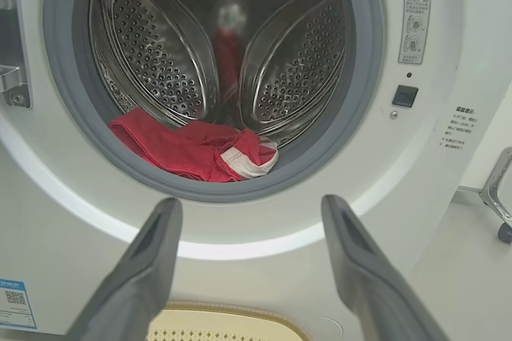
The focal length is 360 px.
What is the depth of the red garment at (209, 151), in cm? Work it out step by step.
Real size ≈ 17.8 cm
Edge pixels: (114, 133), (272, 164)
Size in pixels = √((272 - 114)² + (164 - 133)²) = 161 px
Depth = focal length · real size / size in pixels = 360 · 17.8 / 161 = 39.8 cm
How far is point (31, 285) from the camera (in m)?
0.459
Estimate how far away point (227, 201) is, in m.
0.417
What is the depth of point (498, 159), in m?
1.040
